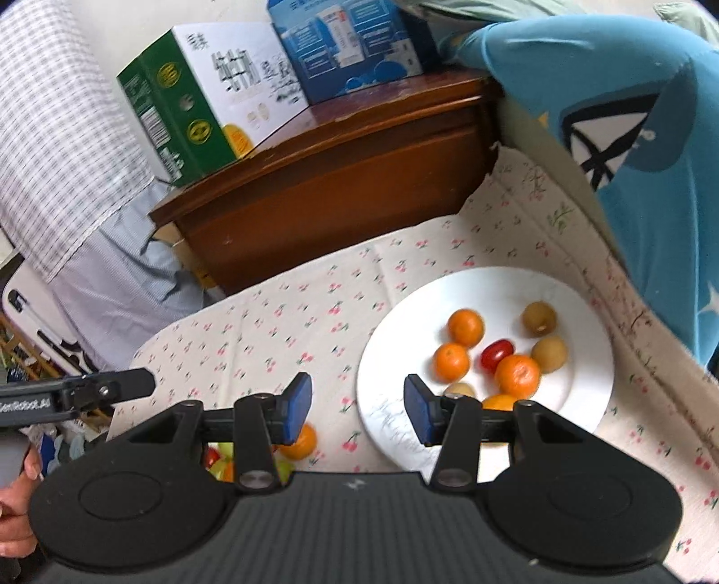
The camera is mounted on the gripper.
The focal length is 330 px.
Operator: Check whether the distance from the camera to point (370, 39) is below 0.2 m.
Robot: No
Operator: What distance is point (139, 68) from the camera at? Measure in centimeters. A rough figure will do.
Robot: The depth is 27 cm.
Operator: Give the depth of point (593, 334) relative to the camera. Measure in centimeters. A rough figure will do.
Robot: It's 21 cm away.
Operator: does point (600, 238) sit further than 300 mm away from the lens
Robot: No
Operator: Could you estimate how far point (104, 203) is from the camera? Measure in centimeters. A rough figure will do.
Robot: About 51 cm.
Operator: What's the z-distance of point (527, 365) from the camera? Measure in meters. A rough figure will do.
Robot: Around 0.20 m.
